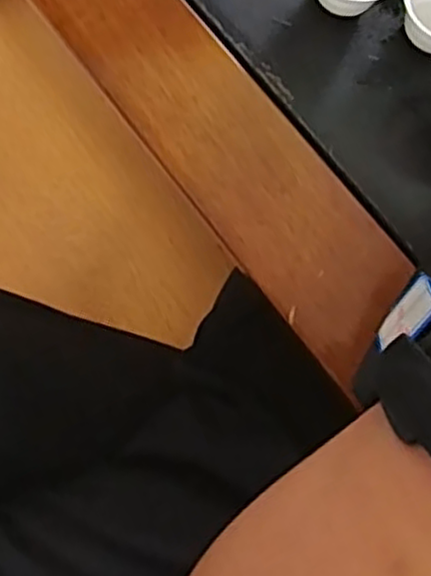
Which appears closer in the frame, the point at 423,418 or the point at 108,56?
the point at 423,418

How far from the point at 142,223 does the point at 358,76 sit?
2.466 feet

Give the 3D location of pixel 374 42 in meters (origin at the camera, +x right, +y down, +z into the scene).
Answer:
(0.086, -0.131, 0.363)

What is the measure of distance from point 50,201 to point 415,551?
93.6 centimetres

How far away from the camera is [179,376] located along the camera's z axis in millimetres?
440

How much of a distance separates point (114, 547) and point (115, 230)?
2.487 feet

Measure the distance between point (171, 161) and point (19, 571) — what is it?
0.713 feet

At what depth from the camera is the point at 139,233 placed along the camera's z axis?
3.579 ft

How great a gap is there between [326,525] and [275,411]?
0.398ft

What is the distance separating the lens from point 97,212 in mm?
1093

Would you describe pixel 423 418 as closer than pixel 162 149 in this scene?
Yes

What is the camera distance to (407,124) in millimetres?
363

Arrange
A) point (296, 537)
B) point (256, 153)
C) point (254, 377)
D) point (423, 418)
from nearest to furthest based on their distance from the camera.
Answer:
point (423, 418) < point (296, 537) < point (256, 153) < point (254, 377)

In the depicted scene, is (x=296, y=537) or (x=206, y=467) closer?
(x=296, y=537)

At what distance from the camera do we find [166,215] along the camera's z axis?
1088 mm

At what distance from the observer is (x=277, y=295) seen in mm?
347

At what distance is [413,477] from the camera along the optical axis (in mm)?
240

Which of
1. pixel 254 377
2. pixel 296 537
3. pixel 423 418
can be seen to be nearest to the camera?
pixel 423 418

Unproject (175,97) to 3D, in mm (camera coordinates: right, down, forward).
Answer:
(-21, -99, 356)

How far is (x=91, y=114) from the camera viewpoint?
3.533 feet

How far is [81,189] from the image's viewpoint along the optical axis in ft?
3.573

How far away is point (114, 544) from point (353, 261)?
0.595ft

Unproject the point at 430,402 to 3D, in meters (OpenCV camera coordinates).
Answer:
(0.068, 0.035, 0.237)
